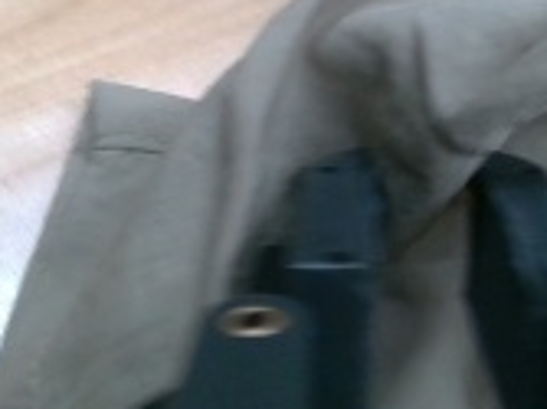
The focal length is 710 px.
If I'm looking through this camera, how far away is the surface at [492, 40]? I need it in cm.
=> About 9.6 cm
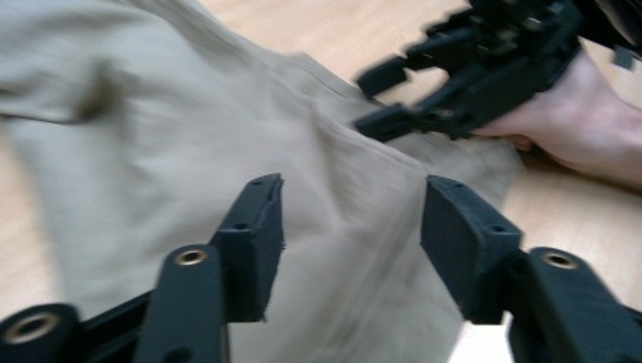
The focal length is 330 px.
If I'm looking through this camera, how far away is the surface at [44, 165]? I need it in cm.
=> About 21.7 cm
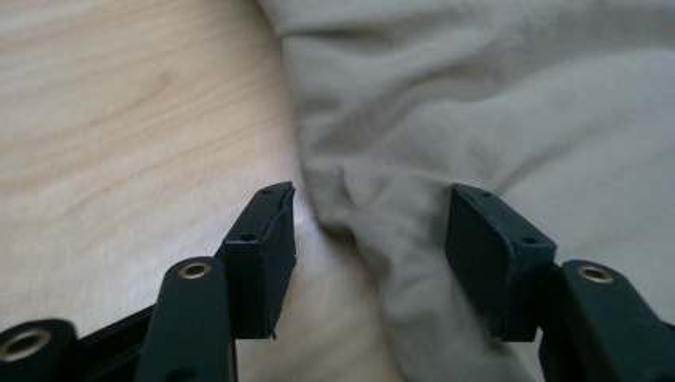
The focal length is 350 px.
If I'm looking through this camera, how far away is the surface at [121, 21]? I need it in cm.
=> About 15.5 cm
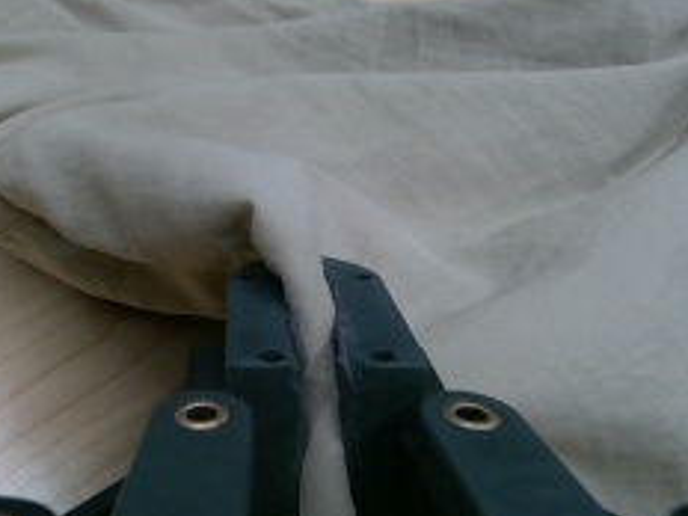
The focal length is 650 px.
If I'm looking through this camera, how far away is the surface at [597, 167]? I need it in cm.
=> About 17.9 cm
